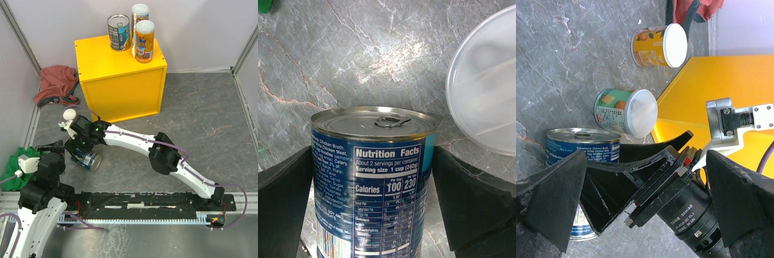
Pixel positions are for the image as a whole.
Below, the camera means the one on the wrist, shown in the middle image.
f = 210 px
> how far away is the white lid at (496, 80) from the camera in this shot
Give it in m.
About 0.097 m
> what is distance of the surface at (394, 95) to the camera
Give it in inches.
About 7.1 in
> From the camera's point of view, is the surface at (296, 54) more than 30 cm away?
No
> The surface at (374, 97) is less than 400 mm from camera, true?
Yes
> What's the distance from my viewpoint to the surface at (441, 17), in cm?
About 15.7 cm
